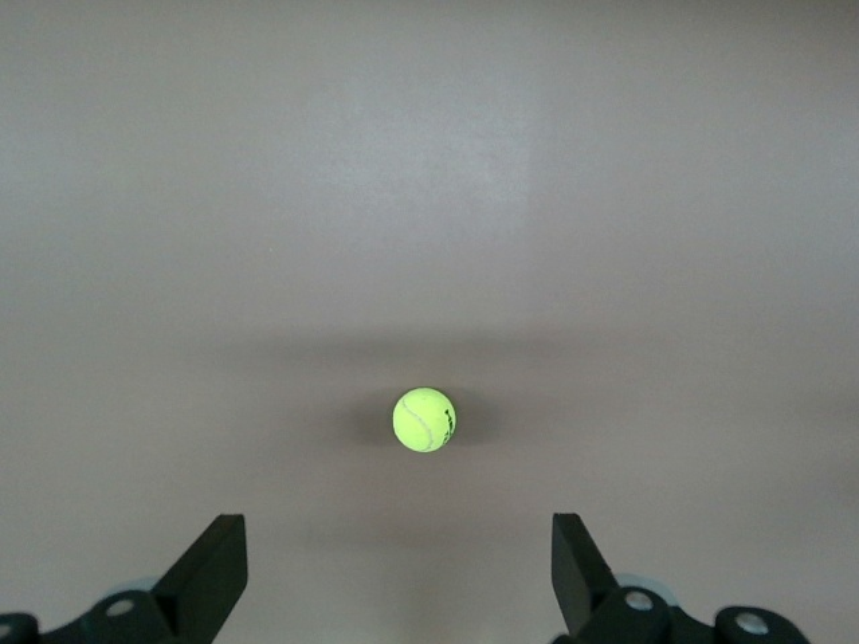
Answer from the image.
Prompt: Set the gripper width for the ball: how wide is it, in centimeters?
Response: 6.5 centimetres.

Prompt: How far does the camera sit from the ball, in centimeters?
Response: 51.0 centimetres.

